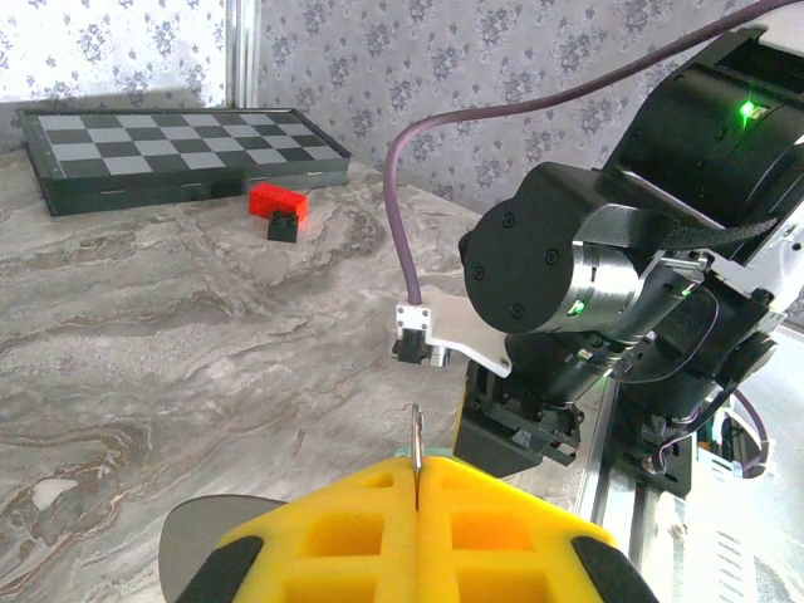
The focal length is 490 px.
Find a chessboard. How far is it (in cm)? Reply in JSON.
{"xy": [98, 160], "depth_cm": 51.8}
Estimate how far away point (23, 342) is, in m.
0.37
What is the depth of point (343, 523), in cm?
7.2
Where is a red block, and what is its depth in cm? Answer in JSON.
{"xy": [266, 197], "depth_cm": 56.4}
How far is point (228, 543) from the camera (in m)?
0.06
